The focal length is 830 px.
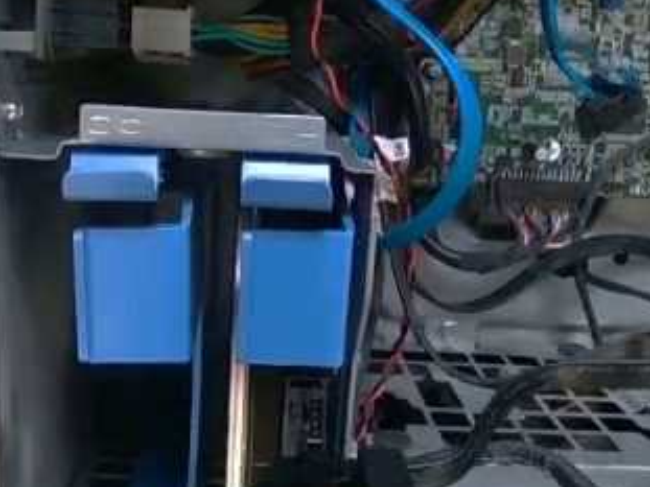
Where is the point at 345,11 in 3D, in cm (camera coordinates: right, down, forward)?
(0.5, -5.7, 20.1)

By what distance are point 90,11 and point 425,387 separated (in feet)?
0.544

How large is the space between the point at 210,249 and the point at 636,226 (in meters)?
0.199

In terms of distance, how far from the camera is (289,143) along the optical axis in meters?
0.148

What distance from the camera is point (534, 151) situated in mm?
289

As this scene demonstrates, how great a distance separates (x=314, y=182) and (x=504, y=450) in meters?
0.123

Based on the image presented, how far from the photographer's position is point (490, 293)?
31.3cm

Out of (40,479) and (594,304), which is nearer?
(40,479)

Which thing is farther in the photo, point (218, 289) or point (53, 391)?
point (53, 391)

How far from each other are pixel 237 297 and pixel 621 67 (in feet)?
0.621

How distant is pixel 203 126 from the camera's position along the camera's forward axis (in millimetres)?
146

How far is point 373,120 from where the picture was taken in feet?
0.776

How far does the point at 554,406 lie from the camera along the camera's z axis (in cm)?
26.5

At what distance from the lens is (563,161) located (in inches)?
11.50

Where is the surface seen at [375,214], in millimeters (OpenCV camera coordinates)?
(9, -5, 154)

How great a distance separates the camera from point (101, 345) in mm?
153

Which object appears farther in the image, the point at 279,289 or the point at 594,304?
the point at 594,304
